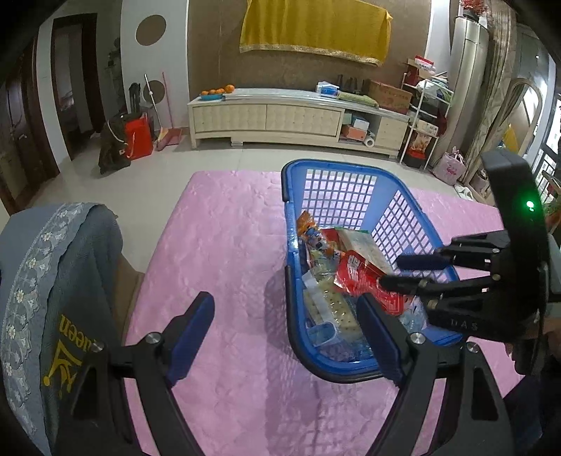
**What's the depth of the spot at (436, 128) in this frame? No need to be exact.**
1265 millimeters

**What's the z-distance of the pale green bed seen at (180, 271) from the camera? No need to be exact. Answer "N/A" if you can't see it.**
N/A

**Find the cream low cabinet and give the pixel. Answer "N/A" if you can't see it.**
(281, 119)

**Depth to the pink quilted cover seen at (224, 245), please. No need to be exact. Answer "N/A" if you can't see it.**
329 millimeters

